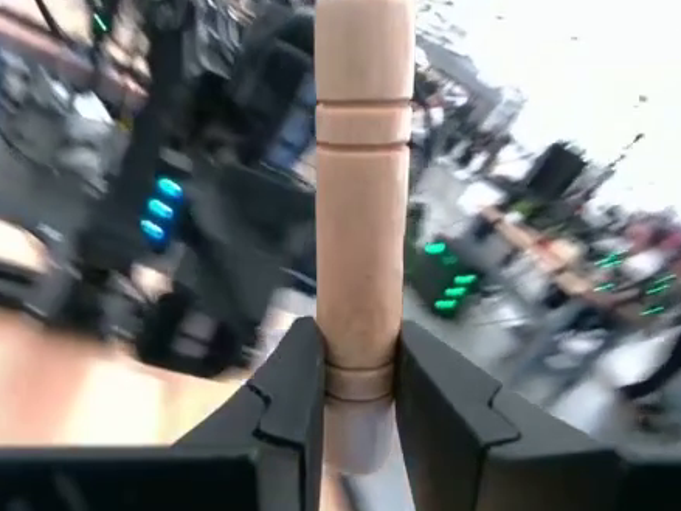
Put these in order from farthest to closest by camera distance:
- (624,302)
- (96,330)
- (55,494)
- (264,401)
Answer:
(624,302) > (96,330) > (264,401) > (55,494)

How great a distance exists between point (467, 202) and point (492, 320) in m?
1.059

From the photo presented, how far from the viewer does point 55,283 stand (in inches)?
25.06

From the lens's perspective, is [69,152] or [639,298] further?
[639,298]

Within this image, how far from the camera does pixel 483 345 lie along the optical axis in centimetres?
385.9

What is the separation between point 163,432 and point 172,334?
368 mm

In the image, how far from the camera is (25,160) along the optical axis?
2251 millimetres

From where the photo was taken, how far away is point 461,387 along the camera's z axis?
0.075m

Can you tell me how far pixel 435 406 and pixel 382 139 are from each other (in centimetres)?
4.5

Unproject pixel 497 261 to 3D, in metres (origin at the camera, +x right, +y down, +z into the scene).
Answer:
(1.182, 0.047, 3.886)

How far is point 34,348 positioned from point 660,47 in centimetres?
454.7

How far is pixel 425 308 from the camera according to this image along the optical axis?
4.090m

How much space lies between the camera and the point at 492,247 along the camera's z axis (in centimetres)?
395.2

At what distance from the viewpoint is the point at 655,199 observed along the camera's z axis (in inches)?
154.84

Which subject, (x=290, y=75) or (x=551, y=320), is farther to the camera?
(x=551, y=320)

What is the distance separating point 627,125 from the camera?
13.077 ft

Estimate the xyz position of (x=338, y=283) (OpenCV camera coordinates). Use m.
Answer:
(0.000, 0.005, 0.095)

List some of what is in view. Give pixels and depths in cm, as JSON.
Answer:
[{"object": "wooden-handled trowel", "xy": [362, 166], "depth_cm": 8.9}]
